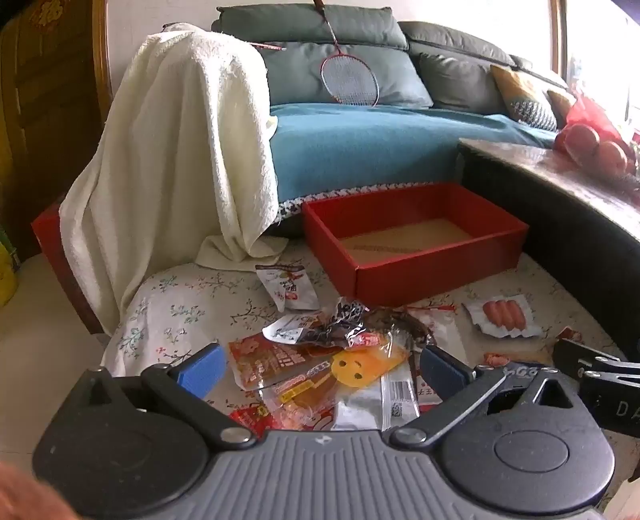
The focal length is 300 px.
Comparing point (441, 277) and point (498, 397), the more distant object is point (441, 277).
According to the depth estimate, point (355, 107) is 78.3 centimeters from the camera.
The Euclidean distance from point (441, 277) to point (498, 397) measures 27.7 centimeters.
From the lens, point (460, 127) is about 51.8 centimeters away.
